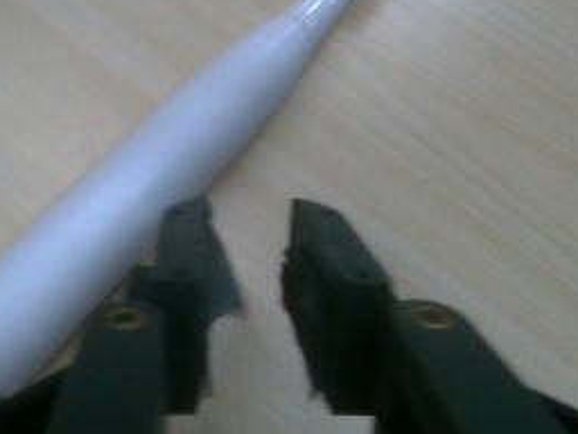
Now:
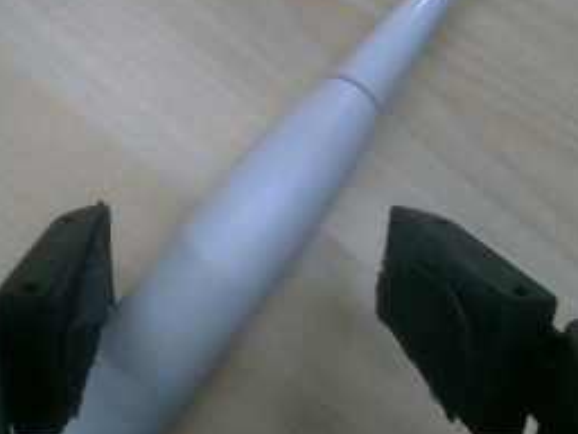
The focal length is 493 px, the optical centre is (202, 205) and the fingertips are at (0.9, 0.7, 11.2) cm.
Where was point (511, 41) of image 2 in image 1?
[410, 26]
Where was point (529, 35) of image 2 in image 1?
[423, 23]
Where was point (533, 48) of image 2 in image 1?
[427, 32]
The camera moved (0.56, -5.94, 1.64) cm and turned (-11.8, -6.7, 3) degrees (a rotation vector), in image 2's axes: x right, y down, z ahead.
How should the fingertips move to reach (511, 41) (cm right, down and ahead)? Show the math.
In image 1: (410, 26)
Lens distortion: small
With the camera's turn undone = (410, 26) rotated by (11.8, 6.7, -3) degrees = (496, -131)
Shift in y = -131 - 41 = -172 px
Pixels from centre = -131 - 205 = -336 px
Depth = (focal length * move down - pixels from centre * move ahead) / shift = (493 * (-5.94) - (-336) * 1.64) / (-172) = (-2928.42 - (-551.04)) / (-172) = -2377.38 / (-172) = 13.8 cm
Right of the camera ≈ 8.8 cm
Down from the camera ≈ -4.6 cm
Offset = (right, down, depth) - fingertips = (8.8, -4.6, 13.8) - (0.9, 0.7, 11.2) = (7.9, -5.3, 2.6) cm
Between the fingers? no
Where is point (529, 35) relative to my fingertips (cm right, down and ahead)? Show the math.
In image 1: (423, 23)
Lens distortion: small
With the camera's turn undone = (423, 23) rotated by (11.8, 6.7, -3) degrees = (513, -137)
Shift in y = -137 - 35 = -172 px
Pixels from centre = -137 - 205 = -342 px
Depth = (focal length * move down - pixels from centre * move ahead) / shift = (493 * (-5.94) - (-342) * 1.64) / (-172) = (-2928.42 - (-560.88)) / (-172) = -2367.54 / (-172) = 13.8 cm
Right of the camera ≈ 9.3 cm
Down from the camera ≈ -4.8 cm
Offset = (right, down, depth) - fingertips = (9.3, -4.8, 13.8) - (0.9, 0.7, 11.2) = (8.4, -5.5, 2.6) cm
Between the fingers? no
